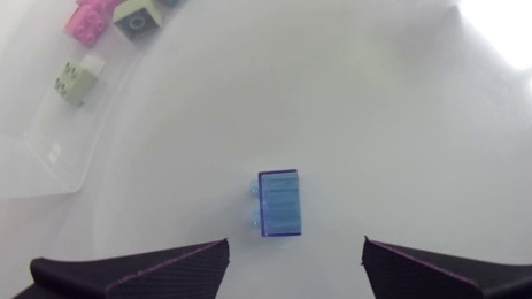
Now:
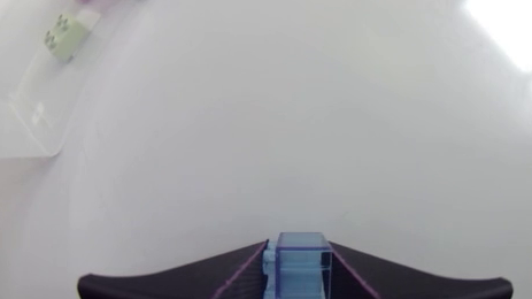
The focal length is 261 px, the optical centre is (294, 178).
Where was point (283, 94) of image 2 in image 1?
[270, 138]
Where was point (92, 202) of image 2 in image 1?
[114, 232]
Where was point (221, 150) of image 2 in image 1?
[222, 187]
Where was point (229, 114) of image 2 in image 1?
[226, 156]
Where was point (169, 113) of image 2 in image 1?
[176, 156]
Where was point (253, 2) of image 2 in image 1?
[241, 53]
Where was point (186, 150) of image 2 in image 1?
[193, 187]
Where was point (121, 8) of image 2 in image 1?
[124, 57]
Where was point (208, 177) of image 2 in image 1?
[213, 210]
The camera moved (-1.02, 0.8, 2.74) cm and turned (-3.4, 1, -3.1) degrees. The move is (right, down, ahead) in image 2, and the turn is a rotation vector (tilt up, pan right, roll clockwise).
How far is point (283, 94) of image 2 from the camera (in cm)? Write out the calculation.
Match in image 1: (270, 138)
Lens distortion: small
Without the rotation = (270, 138) rotated by (3.4, -1, 3.1) degrees = (268, 121)
Shift in y = 121 − 94 = 27 px
Pixels from centre = 121 − 178 = -57 px
Depth = (focal length × move down − pixels from centre × move ahead) / shift = (261 × 0.8 − (-57) × 2.74) / 27 = (208.8 − (-156.18)) / 27 = 364.98 / 27 = 13.5 cm
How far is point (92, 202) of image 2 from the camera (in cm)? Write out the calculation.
Match in image 1: (114, 232)
Lens distortion: too large to triangulate
Depth by eye ≈ 12.6 cm
